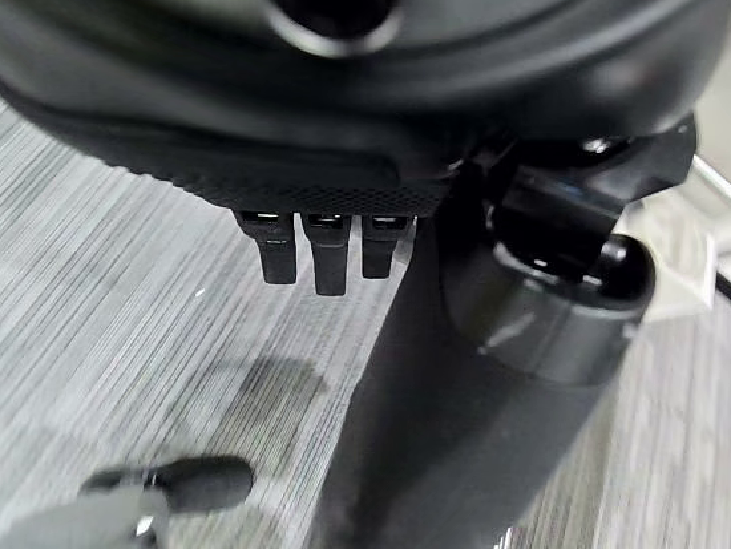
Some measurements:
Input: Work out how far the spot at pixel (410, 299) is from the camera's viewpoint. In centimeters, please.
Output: 8 cm
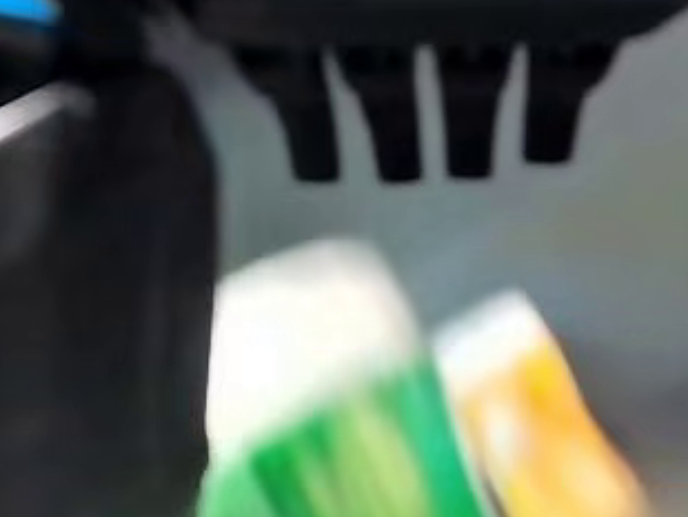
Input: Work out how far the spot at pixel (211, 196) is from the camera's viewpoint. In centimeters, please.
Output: 8 cm
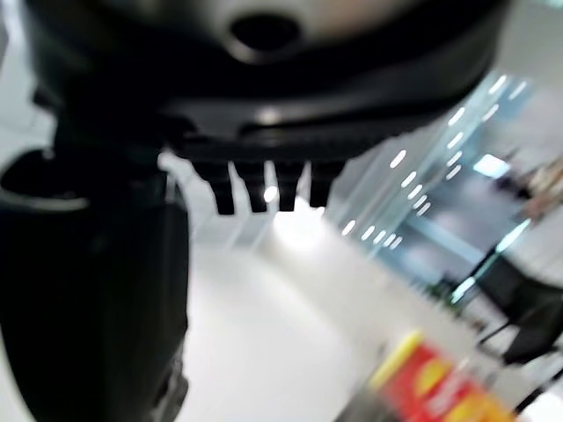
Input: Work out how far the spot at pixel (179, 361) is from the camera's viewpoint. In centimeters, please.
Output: 9 cm
